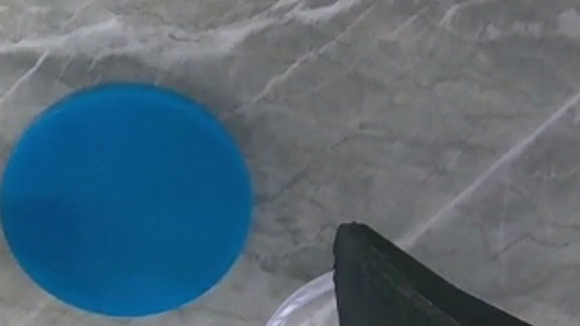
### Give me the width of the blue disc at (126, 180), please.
about 4.9 cm

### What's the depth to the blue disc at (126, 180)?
about 15.9 cm

